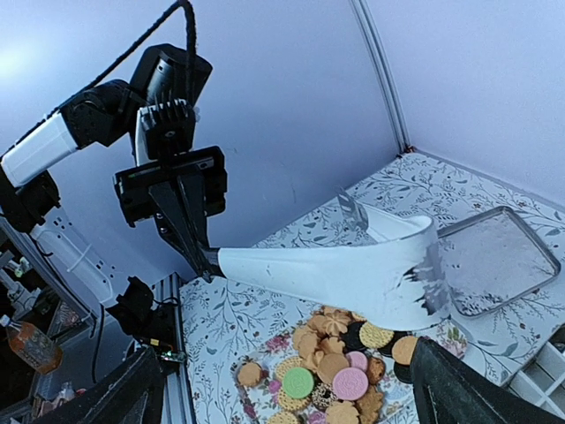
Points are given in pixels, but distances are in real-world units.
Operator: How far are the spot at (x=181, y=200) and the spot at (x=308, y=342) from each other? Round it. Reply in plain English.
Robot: Straight-line distance, the spot at (x=181, y=200) to the spot at (x=308, y=342): 0.28 metres.
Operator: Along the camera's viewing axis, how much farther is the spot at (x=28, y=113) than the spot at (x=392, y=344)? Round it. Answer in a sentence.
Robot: The distance from the camera to the spot at (x=28, y=113) minus the distance to the spot at (x=392, y=344) comes out to 0.12 metres.
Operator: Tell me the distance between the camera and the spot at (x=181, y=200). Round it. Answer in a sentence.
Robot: As far as I can tell, the spot at (x=181, y=200) is 0.23 metres from the camera.
